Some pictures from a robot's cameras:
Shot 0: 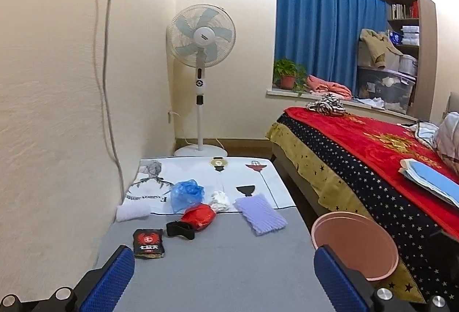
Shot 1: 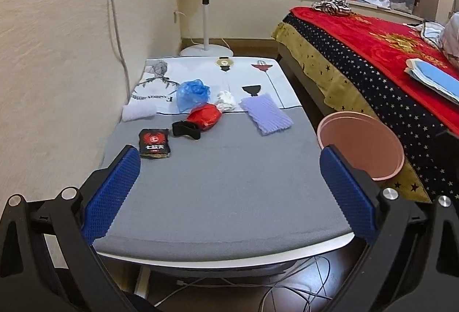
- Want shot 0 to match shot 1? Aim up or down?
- down
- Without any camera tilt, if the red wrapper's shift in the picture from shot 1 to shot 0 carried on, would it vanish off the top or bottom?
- bottom
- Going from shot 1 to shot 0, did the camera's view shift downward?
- no
